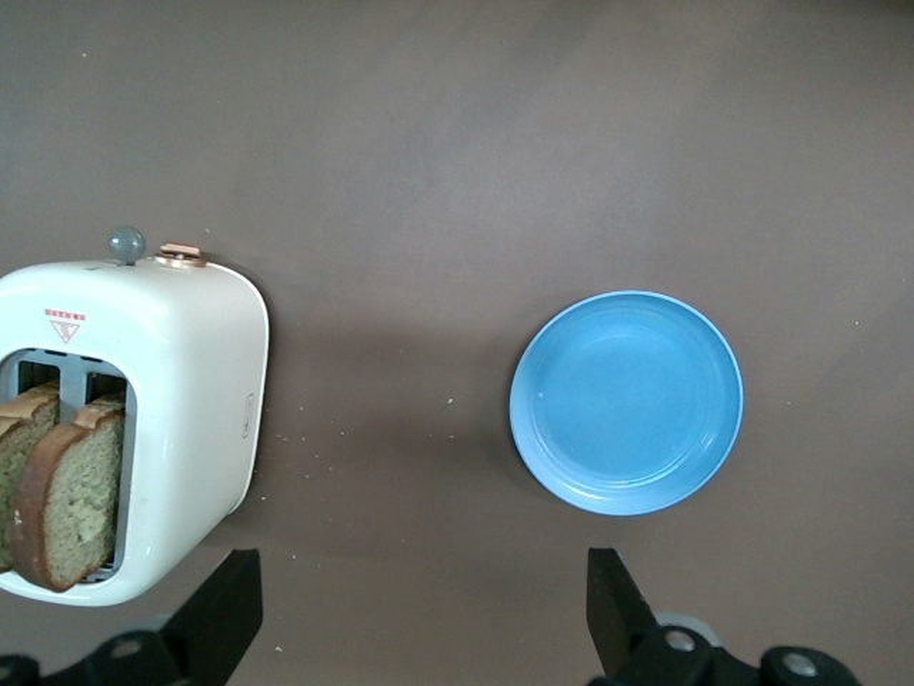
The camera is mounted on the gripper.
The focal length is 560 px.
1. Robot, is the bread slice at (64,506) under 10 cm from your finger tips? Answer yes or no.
No.
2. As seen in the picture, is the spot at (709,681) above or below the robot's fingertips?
Below.
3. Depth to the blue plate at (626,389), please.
49.0 cm.
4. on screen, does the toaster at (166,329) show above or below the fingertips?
Above.
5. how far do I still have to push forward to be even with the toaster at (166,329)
17.4 cm.
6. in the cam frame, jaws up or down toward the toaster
Up.
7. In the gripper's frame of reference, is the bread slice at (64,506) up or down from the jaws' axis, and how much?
4.0 cm down.
